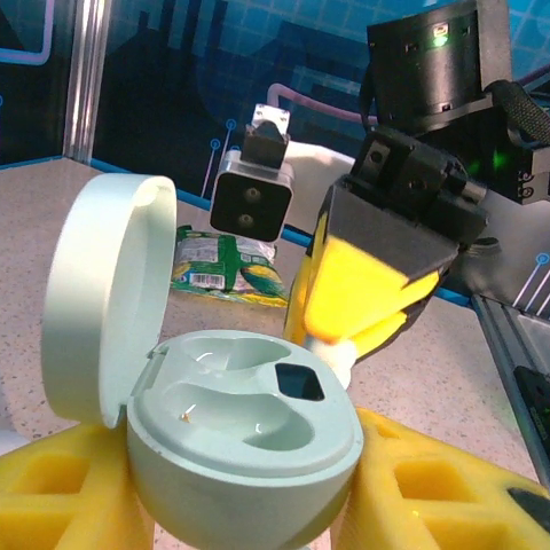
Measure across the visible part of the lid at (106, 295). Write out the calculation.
Physical size ≈ 3.6 cm
Opposite edges: (83, 422), (129, 174)
Size in pixels = sqrt((129 - 83)^2 + (422 - 174)^2) = 252 px
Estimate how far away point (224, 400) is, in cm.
7.3
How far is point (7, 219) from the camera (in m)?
0.510
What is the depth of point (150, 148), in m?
0.794
